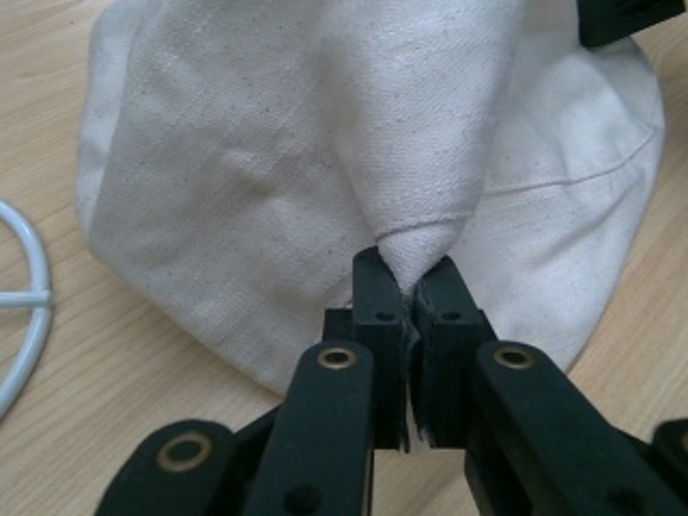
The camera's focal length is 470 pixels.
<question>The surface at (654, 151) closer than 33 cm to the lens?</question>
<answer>Yes.</answer>
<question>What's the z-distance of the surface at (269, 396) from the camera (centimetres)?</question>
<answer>14.6 cm.</answer>
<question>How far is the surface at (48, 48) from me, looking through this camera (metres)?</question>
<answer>0.249 m.</answer>
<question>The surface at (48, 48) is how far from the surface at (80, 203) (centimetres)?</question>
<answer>17.3 cm.</answer>
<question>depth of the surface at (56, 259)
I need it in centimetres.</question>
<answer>17.3 cm.</answer>
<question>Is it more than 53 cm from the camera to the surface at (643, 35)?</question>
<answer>No.</answer>
